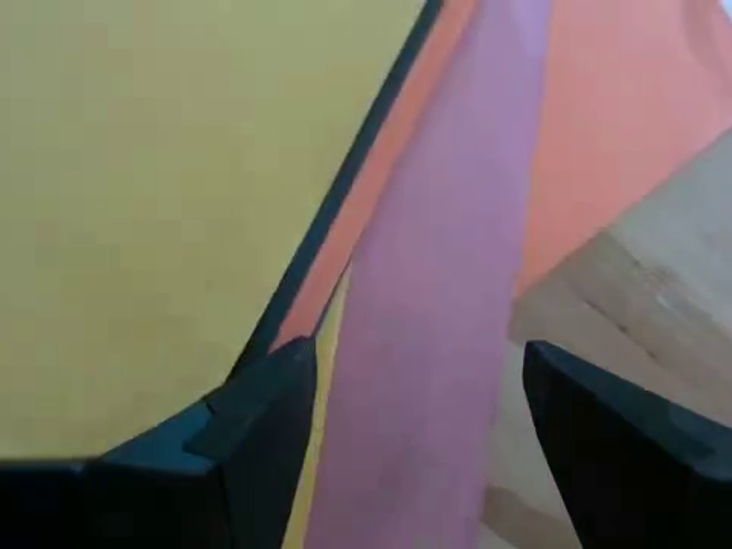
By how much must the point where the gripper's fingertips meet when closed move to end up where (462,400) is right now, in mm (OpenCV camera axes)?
(12, 14, 19)

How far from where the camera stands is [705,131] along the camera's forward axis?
15.4 cm

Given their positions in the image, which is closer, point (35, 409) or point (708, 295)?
point (35, 409)

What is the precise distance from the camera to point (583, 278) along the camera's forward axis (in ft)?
0.455

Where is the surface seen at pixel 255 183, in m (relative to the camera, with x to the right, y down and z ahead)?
(-0.028, -0.023, 0.125)

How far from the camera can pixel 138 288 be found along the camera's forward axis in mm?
117

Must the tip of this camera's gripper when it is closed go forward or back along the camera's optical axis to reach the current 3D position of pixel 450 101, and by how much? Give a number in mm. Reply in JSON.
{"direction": "forward", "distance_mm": 29}

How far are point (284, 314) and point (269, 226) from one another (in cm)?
2.2

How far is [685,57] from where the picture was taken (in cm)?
15.7

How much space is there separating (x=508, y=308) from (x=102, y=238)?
0.337 ft

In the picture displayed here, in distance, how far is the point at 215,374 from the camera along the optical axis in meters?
0.118

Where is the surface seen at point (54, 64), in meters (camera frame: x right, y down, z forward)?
(-0.076, -0.051, 0.121)

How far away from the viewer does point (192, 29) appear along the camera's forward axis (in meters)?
0.127

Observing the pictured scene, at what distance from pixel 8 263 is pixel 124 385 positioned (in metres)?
0.038

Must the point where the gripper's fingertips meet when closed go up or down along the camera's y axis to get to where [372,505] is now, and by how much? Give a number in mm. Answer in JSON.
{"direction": "down", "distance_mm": 38}

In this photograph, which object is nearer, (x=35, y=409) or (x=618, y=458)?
(x=618, y=458)

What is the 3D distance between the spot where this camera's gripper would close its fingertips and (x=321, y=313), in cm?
3.0

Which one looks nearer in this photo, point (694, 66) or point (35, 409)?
point (35, 409)

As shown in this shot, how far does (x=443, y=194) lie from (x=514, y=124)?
3.1 cm

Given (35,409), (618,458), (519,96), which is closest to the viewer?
(618,458)

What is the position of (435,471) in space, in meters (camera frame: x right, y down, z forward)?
(0.018, 0.050, 0.125)

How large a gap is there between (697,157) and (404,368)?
11.5cm

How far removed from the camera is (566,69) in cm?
14.7

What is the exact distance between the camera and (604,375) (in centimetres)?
8.4

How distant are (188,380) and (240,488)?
0.195ft

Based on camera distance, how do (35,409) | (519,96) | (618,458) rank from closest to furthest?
1. (618,458)
2. (35,409)
3. (519,96)

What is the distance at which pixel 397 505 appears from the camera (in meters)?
0.122
